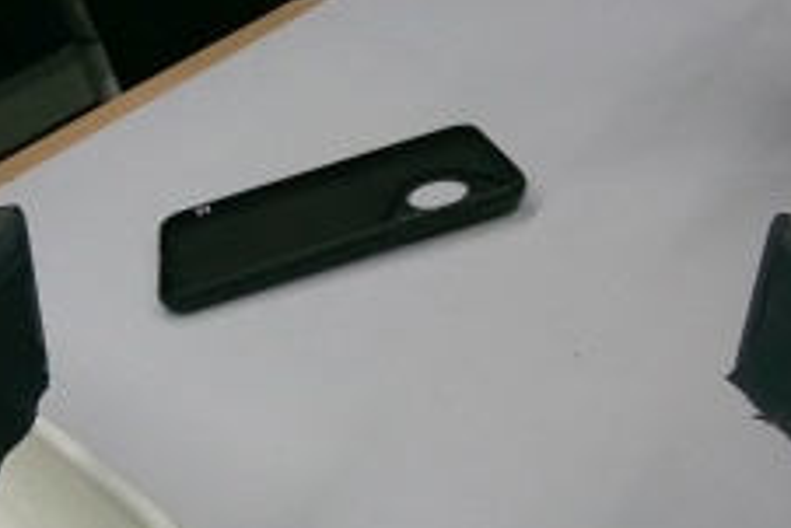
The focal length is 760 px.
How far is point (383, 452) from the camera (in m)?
0.238
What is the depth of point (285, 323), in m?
0.304
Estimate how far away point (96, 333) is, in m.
0.328
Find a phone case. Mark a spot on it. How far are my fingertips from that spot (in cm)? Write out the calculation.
Where the fingertips would meet: at (403, 286), depth ~ 11.2 cm
Phone case: at (435, 183), depth ~ 36.6 cm
Ahead = object depth - fingertip depth = 36.6 - 11.2 = 25.4 cm
Right of the fingertips ~ 3.8 cm
Down from the fingertips ~ -4.5 cm
Distance = sqrt(ahead**2 + right**2 + down**2) = sqrt(25.4**2 + 3.8**2 + (-4.5)**2) = 26.1 cm
